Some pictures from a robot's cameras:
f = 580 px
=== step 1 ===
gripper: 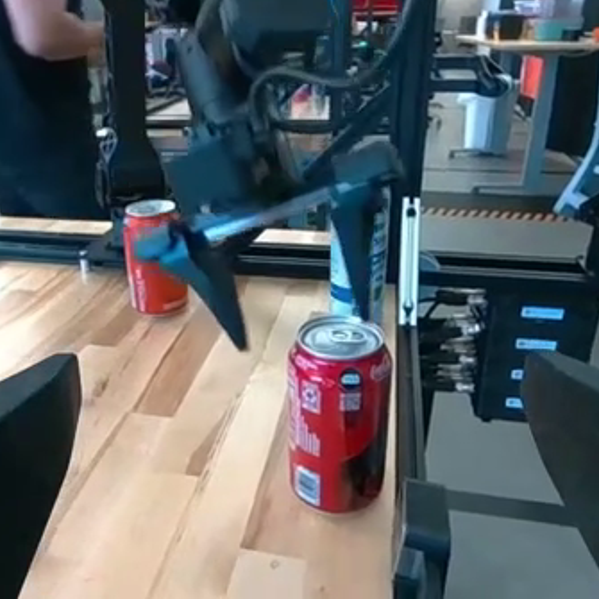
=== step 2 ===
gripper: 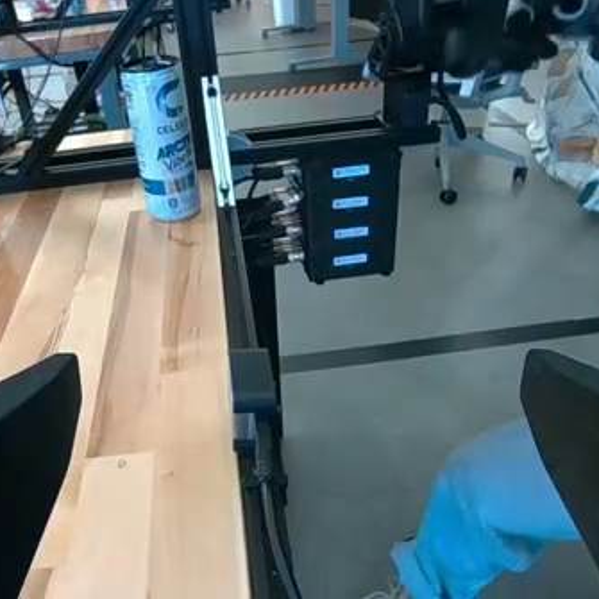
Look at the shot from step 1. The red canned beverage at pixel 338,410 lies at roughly 355 millimetres from the camera.
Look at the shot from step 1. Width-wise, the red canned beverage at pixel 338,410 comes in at 61 millimetres.
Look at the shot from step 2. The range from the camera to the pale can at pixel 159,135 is 560 millimetres.
